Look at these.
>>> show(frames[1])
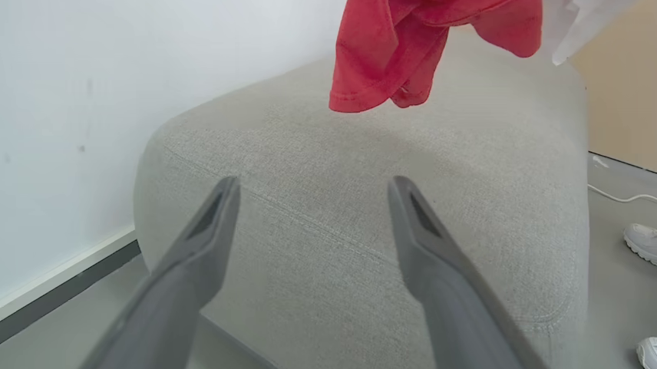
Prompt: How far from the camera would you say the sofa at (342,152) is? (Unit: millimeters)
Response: 433

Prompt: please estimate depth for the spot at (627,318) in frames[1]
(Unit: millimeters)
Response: 795

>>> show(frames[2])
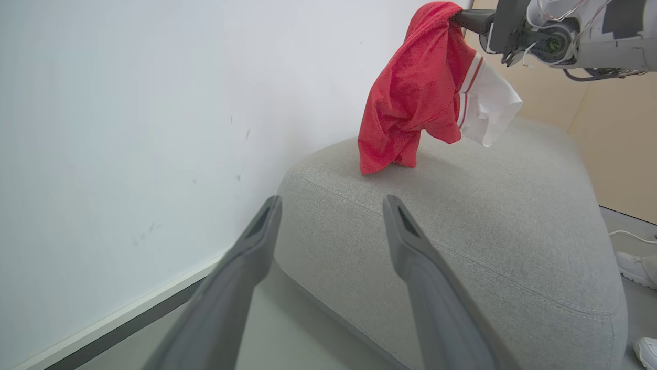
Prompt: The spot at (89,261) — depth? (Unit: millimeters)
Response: 387

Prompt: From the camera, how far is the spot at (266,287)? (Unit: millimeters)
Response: 595

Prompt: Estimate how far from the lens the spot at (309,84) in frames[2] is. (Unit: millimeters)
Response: 628

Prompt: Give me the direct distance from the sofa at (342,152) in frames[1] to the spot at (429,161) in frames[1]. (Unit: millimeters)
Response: 102

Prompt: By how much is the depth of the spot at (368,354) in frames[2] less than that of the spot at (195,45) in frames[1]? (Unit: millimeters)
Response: 165

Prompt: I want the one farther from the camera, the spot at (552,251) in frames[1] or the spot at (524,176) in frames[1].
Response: spot at (524,176) in frames[1]

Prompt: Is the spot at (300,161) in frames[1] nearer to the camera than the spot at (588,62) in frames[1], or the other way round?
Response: spot at (300,161) in frames[1]

